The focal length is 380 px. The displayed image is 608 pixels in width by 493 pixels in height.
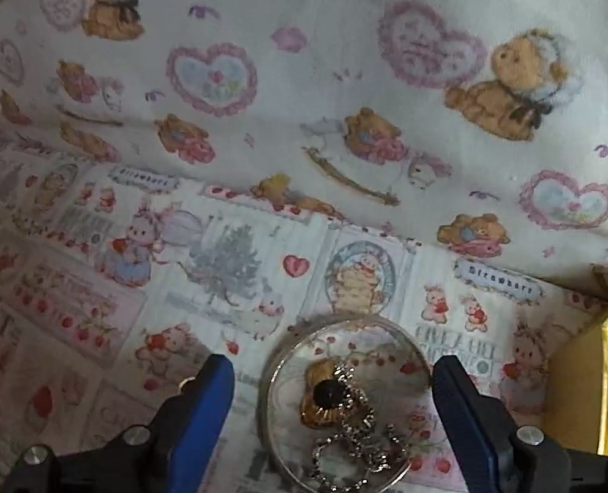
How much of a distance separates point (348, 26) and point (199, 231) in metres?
0.105

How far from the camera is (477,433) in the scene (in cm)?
7.3

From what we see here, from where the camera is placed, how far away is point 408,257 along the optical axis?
152 mm

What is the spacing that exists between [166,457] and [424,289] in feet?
0.371

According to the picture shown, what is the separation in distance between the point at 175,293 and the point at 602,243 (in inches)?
6.84

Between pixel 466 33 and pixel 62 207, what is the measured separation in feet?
0.636

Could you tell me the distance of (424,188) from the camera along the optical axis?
0.431 ft

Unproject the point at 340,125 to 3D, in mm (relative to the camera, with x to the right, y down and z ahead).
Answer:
(12, -41, 122)

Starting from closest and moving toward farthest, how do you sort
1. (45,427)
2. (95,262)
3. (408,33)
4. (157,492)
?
(157,492) → (408,33) → (45,427) → (95,262)

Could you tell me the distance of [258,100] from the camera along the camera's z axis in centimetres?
12.4

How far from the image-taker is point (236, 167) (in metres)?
0.162

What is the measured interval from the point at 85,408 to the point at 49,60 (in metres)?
0.150

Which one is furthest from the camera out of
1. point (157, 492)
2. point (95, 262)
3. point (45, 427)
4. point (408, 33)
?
point (95, 262)

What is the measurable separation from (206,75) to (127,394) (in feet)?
0.393

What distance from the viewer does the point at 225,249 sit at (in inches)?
6.10

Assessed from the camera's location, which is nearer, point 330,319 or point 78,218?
point 330,319

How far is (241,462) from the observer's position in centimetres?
11.3

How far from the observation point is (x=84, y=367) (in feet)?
0.417

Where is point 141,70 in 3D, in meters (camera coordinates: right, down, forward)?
(-0.064, -0.068, 0.124)

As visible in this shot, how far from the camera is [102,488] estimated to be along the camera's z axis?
55mm

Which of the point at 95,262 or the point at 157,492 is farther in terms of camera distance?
the point at 95,262

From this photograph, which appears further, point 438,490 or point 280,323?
point 280,323

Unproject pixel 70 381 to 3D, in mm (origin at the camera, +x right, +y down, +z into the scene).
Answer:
(-96, 53, 123)
